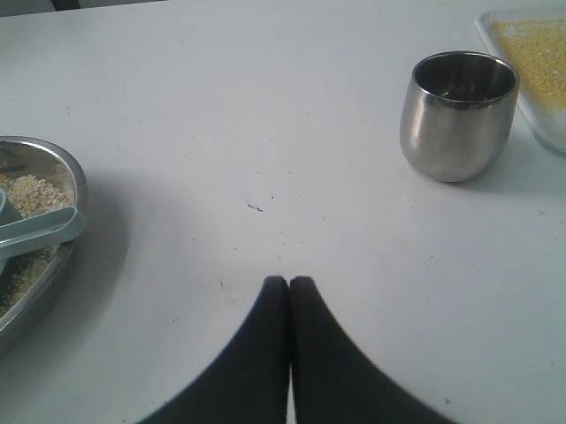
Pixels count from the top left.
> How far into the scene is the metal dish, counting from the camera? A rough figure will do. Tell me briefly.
Maybe 30cm.
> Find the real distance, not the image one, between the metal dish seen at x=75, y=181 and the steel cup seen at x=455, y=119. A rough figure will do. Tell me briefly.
About 26cm apart.
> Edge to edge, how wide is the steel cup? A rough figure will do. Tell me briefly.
Looks like 7cm.
